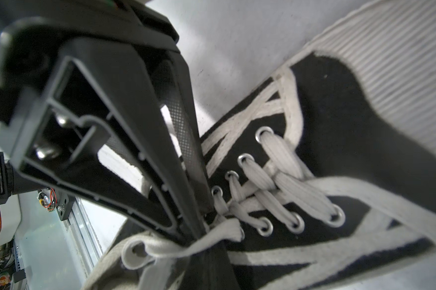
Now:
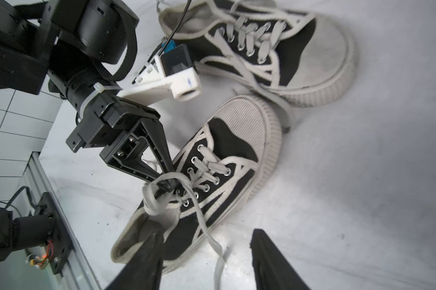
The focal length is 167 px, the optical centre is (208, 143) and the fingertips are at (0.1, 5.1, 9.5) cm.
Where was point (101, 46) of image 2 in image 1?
out of view
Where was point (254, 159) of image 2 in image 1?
out of view
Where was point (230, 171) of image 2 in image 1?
[344, 218]
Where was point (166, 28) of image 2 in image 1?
out of view
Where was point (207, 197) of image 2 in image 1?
[261, 250]
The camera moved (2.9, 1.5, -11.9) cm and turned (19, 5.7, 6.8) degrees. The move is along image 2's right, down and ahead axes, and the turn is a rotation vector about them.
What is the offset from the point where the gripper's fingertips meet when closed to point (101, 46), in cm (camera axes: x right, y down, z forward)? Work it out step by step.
Match in image 1: out of view, so can't triangulate
Depth by eye ≈ 17.4 cm
Right of the camera ≈ -11.2 cm
Down from the camera ≈ -9.4 cm
Offset = (right, down, depth) - fingertips = (-11.2, -9.4, 17.4) - (0.1, 5.1, 9.5) = (-11.3, -14.5, 7.9) cm
Is that point where the fingertips would close? no
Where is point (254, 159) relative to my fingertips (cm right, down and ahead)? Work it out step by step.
Match in image 1: out of view, so can't triangulate
Depth by eye ≈ 17.4 cm
Right of the camera = (x - centre x) * depth / focal length = (254 - 208) * 17.4 / 167 = 4.8 cm
Down from the camera = (y - centre y) * depth / focal length = (159 - 143) * 17.4 / 167 = 1.7 cm
Offset = (right, down, depth) - fingertips = (4.8, 1.7, 17.4) - (0.1, 5.1, 9.5) = (4.7, -3.4, 7.9) cm
Is that point where the fingertips would close? no
